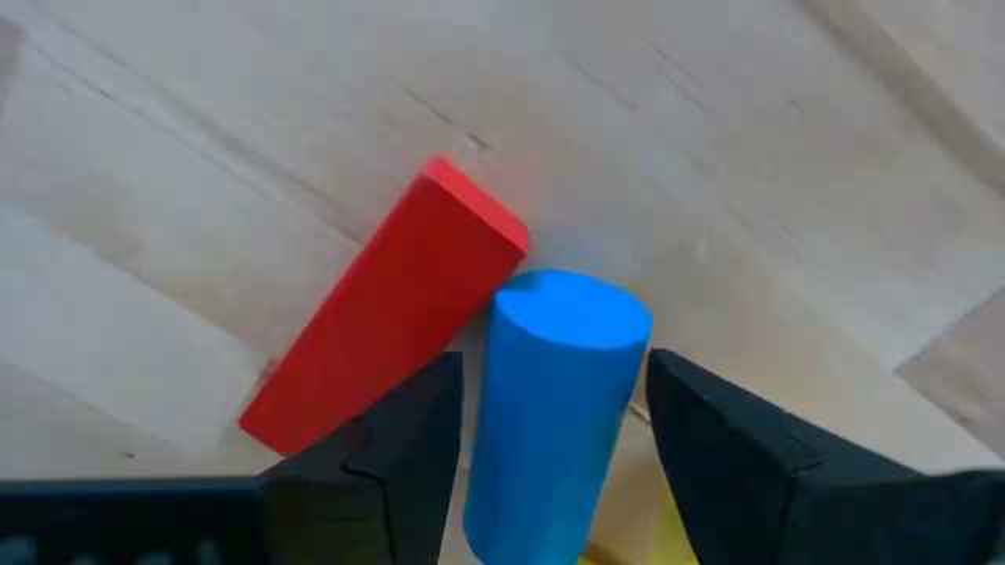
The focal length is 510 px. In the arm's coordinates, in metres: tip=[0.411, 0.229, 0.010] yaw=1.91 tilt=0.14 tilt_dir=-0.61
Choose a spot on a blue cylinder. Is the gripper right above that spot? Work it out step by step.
Blue cylinder: at (548, 399)
Spot straight below the gripper: (561, 371)
Offset right in the picture ≈ -0.002 m
Offset up in the picture ≈ 0.006 m, after correcting for the viewing angle (in raw pixels, the point is below the landing spot)
Picture right, in the arm's axes = (cos(yaw), sin(yaw)) = (cos(1.91), sin(1.91)) = (-0.333, 0.943)
Picture up, in the arm's axes = (-sin(yaw), cos(yaw)) = (-0.943, -0.333)
Move = offset right * picture right + offset up * picture up = -0.002 * (-0.333, 0.943) + 0.006 * (-0.943, -0.333) = (-0.005, -0.004) m
New position = tip + move = (0.411, 0.229) + (-0.005, -0.004) = (0.406, 0.225) m
Distance to move = sqrt((-0.005)^2 + (-0.004)^2) = 0.006 m
Lined up (within 0.02 m)? 0.006 < 0.02, so yes
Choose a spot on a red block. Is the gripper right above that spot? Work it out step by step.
Red block: at (377, 339)
Spot straight below the gripper: (561, 371)
Offset right in the picture ≈ -0.037 m
Offset up in the picture ≈ 0.009 m
Picture right, in the arm's axes = (cos(yaw), sin(yaw)) = (cos(1.91), sin(1.91)) = (-0.333, 0.943)
Picture up, in the arm's axes = (-sin(yaw), cos(yaw)) = (-0.943, -0.333)
Move = offset right * picture right + offset up * picture up = -0.037 * (-0.333, 0.943) + 0.009 * (-0.943, -0.333) = (0.004, -0.038) m
New position = tip + move = (0.411, 0.229) + (0.004, -0.038) = (0.415, 0.191) m
Distance to move = sqrt(0.004^2 + (-0.038)^2) = 0.038 m
Lined up (within 0.02 m)? 0.038 >= 0.02, so no
